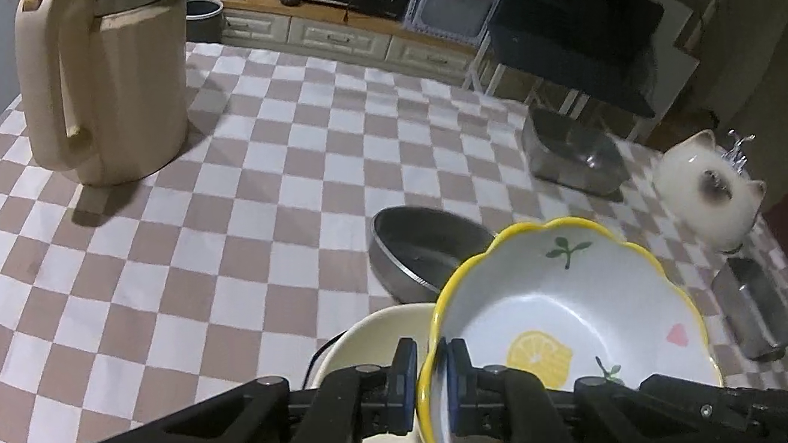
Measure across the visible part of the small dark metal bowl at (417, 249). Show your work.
Real size ≈ 8.1 cm
Edge pixels: (381, 282), (450, 212)
Size in pixels = √((450 − 381)² + (282 − 212)²) = 98 px
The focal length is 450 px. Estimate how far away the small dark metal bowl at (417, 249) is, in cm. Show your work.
Depth = focal length × real size ÷ size in pixels = 450 × 8.1 ÷ 98 = 37.2 cm
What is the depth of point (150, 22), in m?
0.251
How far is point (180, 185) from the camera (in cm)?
34.7
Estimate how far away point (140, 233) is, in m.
0.302
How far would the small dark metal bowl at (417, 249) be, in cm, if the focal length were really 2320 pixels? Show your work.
Depth = focal length × real size ÷ size in pixels = 2320 × 8.1 ÷ 98 = 191.8 cm
